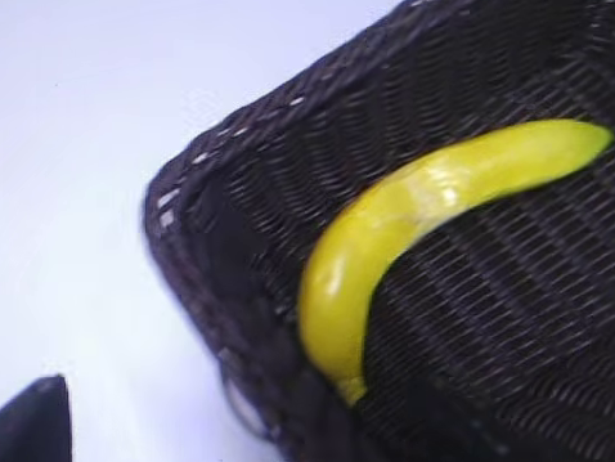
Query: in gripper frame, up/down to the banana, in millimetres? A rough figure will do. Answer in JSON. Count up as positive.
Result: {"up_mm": 9}
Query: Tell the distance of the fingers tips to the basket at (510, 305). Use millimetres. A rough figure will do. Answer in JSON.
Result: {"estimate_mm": 232}
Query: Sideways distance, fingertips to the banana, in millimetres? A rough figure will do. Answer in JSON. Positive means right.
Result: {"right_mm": 120}
